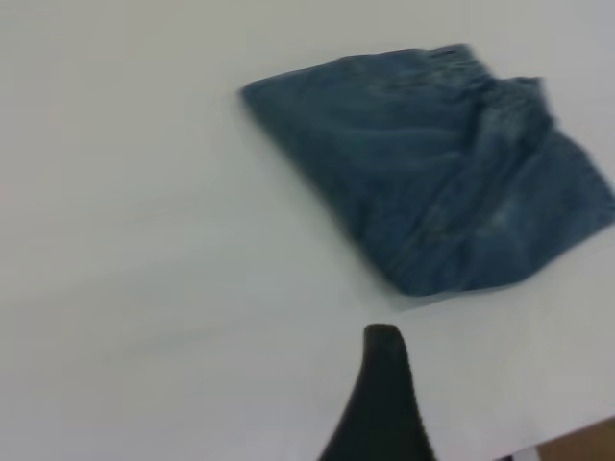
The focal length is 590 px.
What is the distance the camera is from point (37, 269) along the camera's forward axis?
46.7 cm

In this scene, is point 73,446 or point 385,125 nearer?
point 73,446

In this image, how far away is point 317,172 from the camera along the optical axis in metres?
0.542

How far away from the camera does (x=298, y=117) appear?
562mm

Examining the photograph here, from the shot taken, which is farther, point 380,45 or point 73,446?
point 380,45

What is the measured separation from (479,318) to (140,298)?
28.4cm

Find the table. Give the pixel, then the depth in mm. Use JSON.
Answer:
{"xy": [145, 240], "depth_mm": 493}

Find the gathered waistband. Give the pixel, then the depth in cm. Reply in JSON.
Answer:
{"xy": [500, 101], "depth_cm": 59.3}

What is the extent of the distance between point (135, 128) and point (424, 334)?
319 mm

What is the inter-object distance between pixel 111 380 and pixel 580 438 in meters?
0.372

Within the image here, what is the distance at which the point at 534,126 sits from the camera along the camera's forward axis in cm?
59.5

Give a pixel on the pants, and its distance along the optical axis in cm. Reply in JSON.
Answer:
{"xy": [432, 172], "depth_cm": 55.3}

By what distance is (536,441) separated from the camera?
0.470 meters

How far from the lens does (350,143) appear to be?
555 mm

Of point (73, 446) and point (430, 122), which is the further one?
point (430, 122)

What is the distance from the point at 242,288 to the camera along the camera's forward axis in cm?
48.7

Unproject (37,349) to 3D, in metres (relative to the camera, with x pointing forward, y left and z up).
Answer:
(0.438, 0.204, -0.083)

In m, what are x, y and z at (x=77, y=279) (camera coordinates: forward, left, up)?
(0.469, 0.187, -0.033)

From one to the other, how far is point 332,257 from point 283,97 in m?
0.170

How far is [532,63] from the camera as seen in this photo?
664mm
